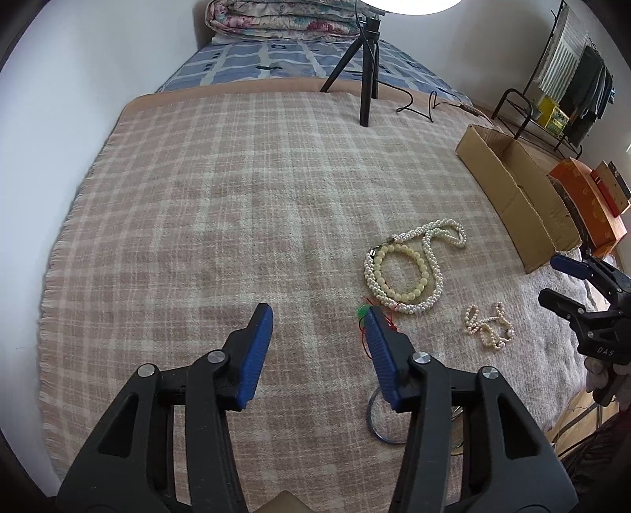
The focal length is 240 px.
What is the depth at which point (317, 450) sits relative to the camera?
0.145 metres

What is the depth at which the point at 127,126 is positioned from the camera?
31.6 centimetres

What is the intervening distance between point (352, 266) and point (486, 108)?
2.399m

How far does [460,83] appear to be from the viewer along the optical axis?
1380 millimetres

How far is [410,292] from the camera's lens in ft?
0.722

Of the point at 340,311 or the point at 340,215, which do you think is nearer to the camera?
the point at 340,311

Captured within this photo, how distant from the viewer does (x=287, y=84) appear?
423 mm

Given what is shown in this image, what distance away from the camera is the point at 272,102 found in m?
0.373

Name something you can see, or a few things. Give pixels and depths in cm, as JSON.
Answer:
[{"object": "plaid blanket", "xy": [237, 197], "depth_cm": 25.3}, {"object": "cardboard box", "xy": [513, 197], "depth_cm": 25.7}]

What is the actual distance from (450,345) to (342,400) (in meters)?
0.118

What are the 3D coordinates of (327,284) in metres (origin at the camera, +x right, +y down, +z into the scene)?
(0.009, 0.031, 0.216)

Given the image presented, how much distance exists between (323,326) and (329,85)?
0.448 m

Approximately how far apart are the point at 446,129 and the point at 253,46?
0.778m

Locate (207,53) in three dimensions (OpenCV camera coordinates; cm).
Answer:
(-42.2, -75.5, 64.2)

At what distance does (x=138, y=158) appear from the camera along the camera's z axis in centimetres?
27.5

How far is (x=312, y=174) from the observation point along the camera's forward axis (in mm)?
284

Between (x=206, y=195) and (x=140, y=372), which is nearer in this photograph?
(x=140, y=372)

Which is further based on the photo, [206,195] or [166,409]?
[206,195]
